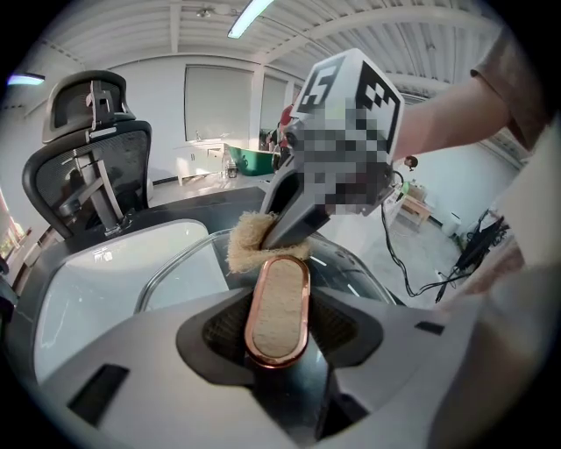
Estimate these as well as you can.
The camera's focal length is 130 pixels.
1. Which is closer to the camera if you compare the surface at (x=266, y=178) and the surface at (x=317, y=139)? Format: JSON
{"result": "surface at (x=317, y=139)"}
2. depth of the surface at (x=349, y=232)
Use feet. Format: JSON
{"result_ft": 3.2}
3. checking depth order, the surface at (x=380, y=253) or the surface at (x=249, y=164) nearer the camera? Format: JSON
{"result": "surface at (x=380, y=253)"}
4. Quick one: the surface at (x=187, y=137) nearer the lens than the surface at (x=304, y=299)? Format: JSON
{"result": false}
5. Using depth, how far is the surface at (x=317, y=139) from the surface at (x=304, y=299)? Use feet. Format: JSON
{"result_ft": 0.4}
